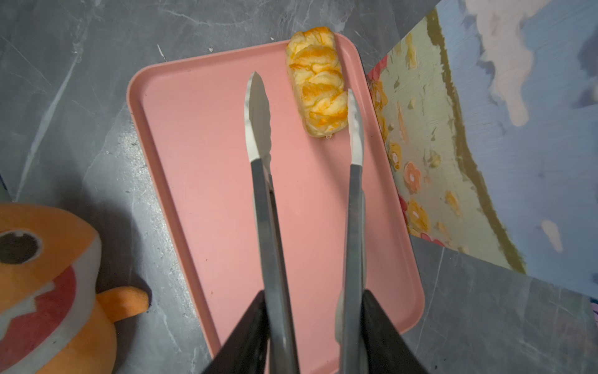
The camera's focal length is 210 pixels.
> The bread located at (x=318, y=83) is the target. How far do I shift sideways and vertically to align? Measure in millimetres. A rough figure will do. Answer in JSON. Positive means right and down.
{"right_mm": 9, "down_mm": -73}
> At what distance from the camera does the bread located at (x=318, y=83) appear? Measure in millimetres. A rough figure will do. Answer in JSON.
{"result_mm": 226}
